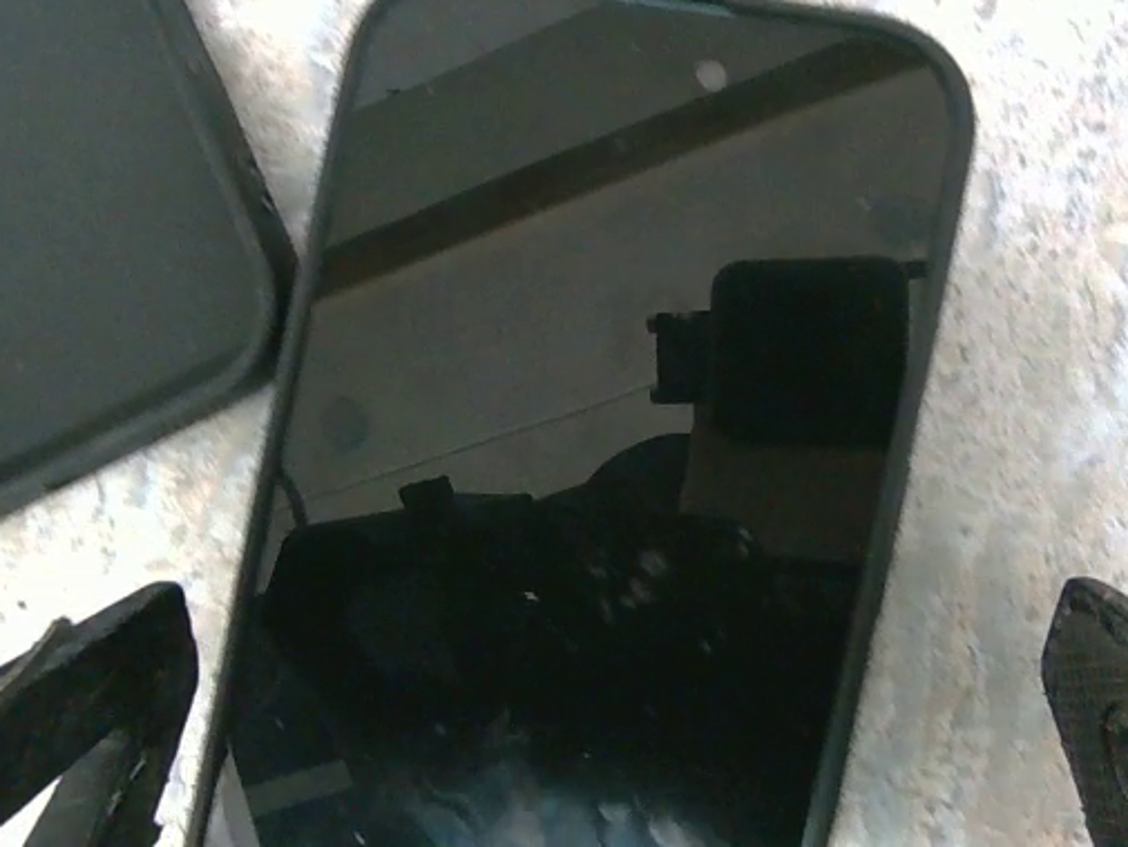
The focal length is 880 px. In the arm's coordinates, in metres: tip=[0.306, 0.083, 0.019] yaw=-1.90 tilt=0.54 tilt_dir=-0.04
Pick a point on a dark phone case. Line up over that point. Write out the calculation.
Dark phone case: at (88, 255)
Spot straight below the gripper: (629, 620)
Offset right in the picture ~ -0.079 m
Offset up in the picture ~ 0.045 m
Picture right, in the arm's axes = (cos(yaw), sin(yaw)) = (cos(-1.90), sin(-1.90)) = (-0.323, -0.946)
Picture up, in the arm's axes = (-sin(yaw), cos(yaw)) = (0.946, -0.323)
Move = offset right * picture right + offset up * picture up = -0.079 * (-0.323, -0.946) + 0.045 * (0.946, -0.323) = (0.068, 0.060) m
Target = tip + move = (0.306, 0.083) + (0.068, 0.060) = (0.374, 0.143) m
Distance to move = sqrt(0.068**2 + 0.060**2) = 0.091 m
Lined up already (within 0.02 m)? 0.091 >= 0.02, so no
